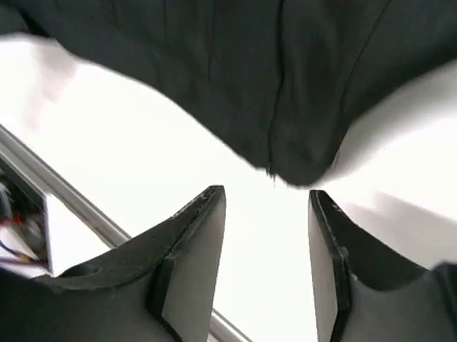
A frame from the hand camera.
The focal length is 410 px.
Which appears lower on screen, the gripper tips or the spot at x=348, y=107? the gripper tips
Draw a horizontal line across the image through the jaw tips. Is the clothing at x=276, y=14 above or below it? above
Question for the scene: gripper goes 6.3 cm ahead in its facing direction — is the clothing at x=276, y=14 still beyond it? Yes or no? yes
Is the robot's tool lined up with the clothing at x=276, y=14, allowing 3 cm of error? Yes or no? yes
